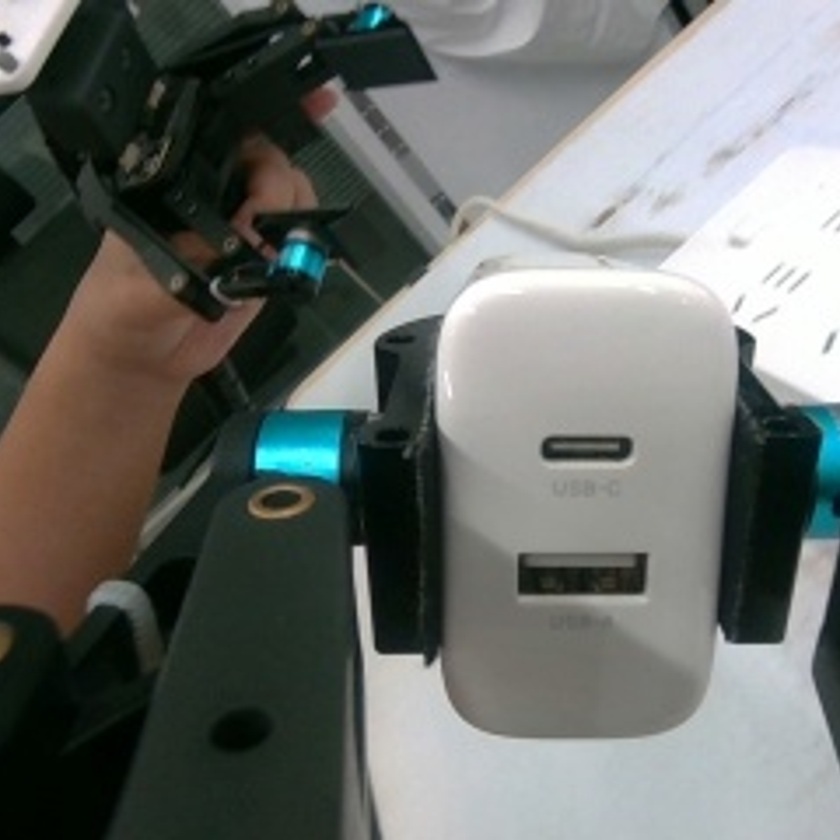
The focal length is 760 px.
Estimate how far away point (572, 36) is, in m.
1.865
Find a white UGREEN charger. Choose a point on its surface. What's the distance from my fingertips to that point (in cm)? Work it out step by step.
Where the fingertips would meet: pixel (556, 463), depth ~ 11.2 cm
White UGREEN charger: pixel (586, 355), depth ~ 8.8 cm
Ahead = object depth - fingertip depth = 8.8 - 11.2 = -2.4 cm
Right of the fingertips ~ 0.2 cm
Down from the fingertips ~ -1.4 cm
Straight-line distance = sqrt(ahead**2 + right**2 + down**2) = sqrt((-2.4)**2 + 0.2**2 + (-1.4)**2) = 2.8 cm
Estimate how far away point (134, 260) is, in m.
0.287
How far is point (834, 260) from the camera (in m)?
0.224
